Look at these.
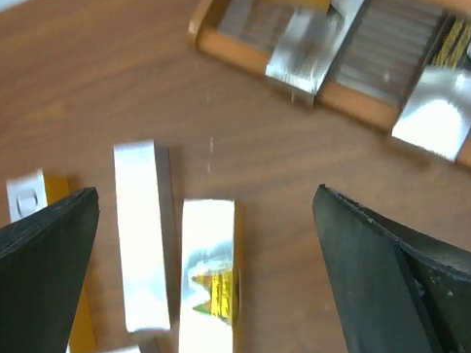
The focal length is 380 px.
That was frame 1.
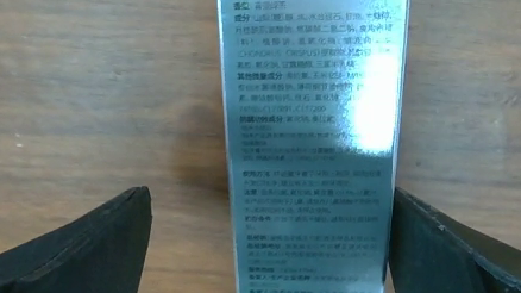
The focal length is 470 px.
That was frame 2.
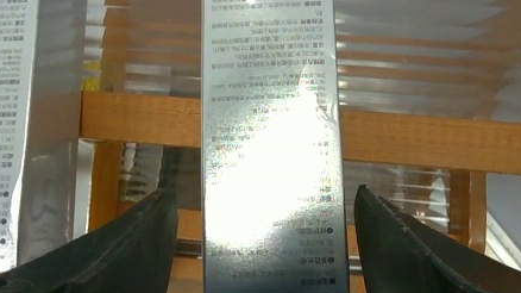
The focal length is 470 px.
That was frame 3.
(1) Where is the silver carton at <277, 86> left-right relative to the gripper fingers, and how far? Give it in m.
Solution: Right: 0.004 m.
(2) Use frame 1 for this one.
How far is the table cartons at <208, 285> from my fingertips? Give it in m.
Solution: Approximately 0.206 m.
